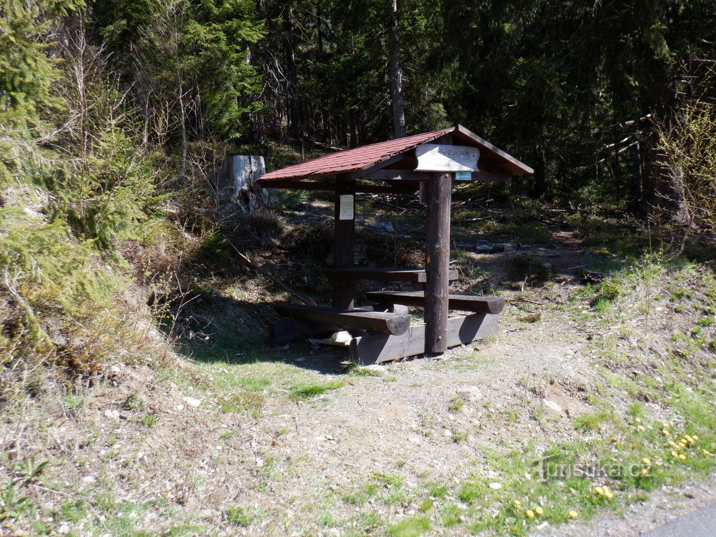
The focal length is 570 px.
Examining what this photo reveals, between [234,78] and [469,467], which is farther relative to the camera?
[234,78]

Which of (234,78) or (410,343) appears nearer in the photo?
(410,343)

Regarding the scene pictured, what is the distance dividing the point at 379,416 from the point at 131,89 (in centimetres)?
955

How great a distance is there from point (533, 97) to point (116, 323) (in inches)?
330

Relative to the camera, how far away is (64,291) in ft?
15.2

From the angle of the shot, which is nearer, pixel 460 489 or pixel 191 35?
pixel 460 489

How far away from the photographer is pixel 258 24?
48.5ft

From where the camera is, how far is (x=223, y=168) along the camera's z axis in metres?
10.7

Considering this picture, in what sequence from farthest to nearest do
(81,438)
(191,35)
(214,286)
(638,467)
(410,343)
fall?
(191,35)
(214,286)
(410,343)
(638,467)
(81,438)

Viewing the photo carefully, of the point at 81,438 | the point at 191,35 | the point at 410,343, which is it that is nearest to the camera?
the point at 81,438

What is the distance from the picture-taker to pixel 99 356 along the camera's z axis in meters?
4.86

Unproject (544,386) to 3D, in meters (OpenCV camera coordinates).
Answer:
(2.00, 1.26, 6.15)

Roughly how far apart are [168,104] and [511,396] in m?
8.17

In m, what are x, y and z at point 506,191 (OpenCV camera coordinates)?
(4.47, -2.33, 17.33)

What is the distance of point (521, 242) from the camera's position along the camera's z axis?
42.8ft

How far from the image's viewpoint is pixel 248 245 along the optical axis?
10336 mm

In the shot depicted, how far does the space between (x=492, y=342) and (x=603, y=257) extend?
4.84m

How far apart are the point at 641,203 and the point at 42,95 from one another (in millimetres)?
12836

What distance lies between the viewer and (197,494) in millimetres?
4117

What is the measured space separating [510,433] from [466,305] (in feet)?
9.12

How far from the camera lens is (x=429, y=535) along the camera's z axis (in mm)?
3986

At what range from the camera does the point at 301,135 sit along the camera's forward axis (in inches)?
836

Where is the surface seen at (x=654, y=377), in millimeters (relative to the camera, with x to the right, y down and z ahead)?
(3628, 1339, 7027)
